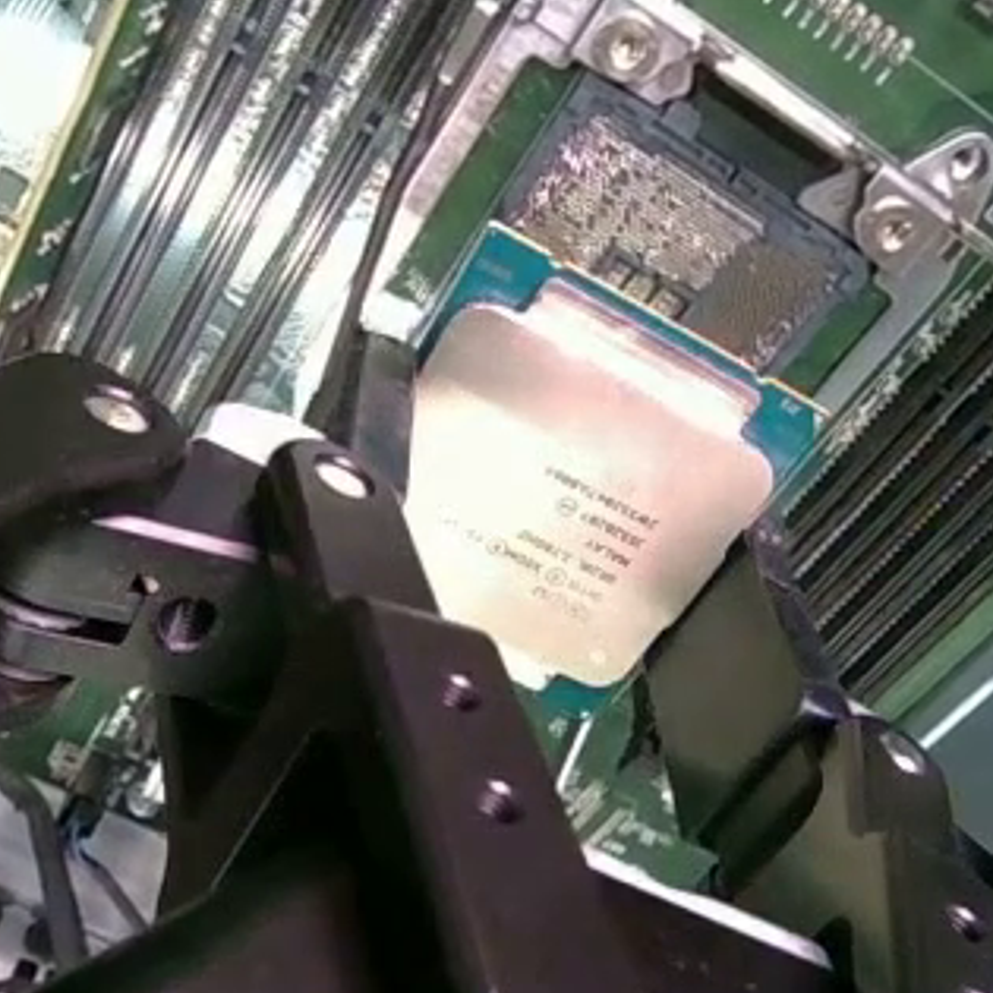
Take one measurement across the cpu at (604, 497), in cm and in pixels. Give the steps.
Physical size ≈ 4.3 cm
Edges: (412, 380), (714, 564)
Size in pixels = √((714 - 412)² + (564 - 380)²) = 354 px
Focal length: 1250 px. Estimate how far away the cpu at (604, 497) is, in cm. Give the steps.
Depth = focal length × physical size / size in pixels = 1250 × 4.3 / 354 = 15.2 cm
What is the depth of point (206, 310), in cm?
19.2
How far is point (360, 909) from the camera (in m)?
0.073
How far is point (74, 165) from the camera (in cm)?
15.9
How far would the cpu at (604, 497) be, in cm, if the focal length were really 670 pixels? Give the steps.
Depth = focal length × physical size / size in pixels = 670 × 4.3 / 354 = 8.1 cm
